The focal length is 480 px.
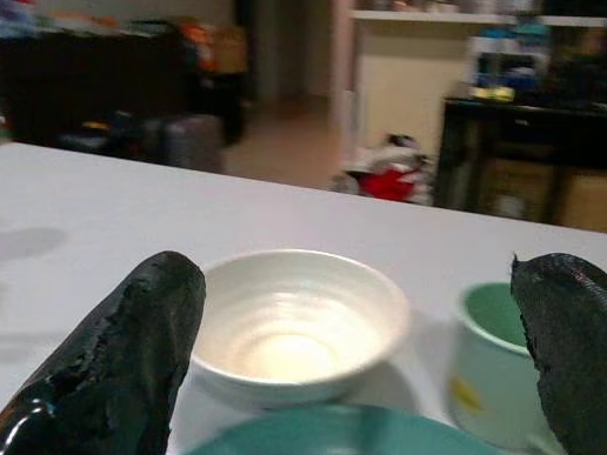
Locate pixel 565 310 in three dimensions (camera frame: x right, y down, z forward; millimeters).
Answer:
(45, 14, 79)

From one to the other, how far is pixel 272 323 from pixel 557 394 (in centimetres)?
29.0

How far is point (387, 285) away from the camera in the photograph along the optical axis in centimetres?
34.2

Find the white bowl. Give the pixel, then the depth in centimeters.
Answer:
(292,329), 36.0 centimeters

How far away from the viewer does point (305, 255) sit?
14.87 inches

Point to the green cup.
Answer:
(494, 365)

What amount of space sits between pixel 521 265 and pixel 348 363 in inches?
9.54

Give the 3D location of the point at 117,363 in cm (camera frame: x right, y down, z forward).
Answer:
(-2.4, 1.8, 6.3)

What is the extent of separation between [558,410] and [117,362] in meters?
0.07

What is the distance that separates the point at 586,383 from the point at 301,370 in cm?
26.7

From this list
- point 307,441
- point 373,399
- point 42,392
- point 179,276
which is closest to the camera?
point 42,392

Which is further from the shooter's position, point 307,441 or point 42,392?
point 307,441

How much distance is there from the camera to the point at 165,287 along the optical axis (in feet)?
0.27

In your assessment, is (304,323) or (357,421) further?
(304,323)

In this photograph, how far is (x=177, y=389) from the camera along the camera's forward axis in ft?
0.29

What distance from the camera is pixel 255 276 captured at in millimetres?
371

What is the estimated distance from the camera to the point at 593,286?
0.244 feet

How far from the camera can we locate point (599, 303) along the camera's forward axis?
0.07 metres

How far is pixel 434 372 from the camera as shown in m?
0.34
